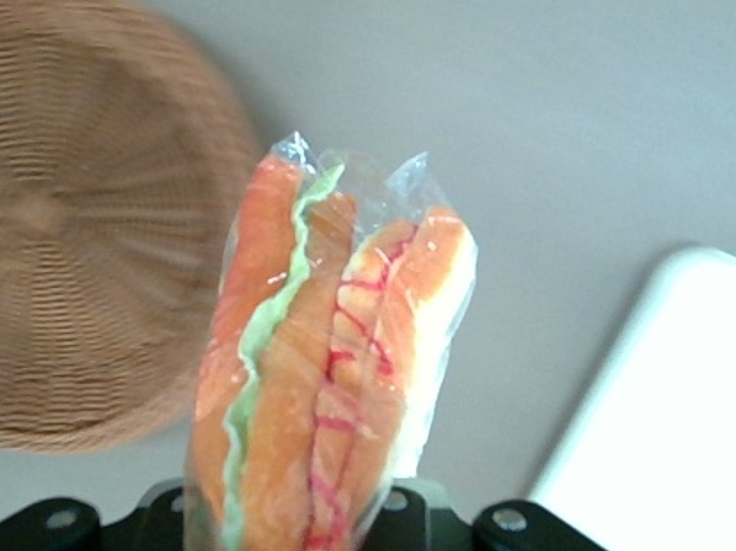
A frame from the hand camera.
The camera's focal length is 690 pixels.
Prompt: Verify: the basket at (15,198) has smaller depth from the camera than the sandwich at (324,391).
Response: No

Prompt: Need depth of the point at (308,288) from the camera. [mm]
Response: 120 mm

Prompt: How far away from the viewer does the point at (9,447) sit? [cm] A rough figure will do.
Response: 44 cm

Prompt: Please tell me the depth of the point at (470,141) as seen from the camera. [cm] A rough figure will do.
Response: 43 cm

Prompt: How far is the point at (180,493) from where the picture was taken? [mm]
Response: 120 mm

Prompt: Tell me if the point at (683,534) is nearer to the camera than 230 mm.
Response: No

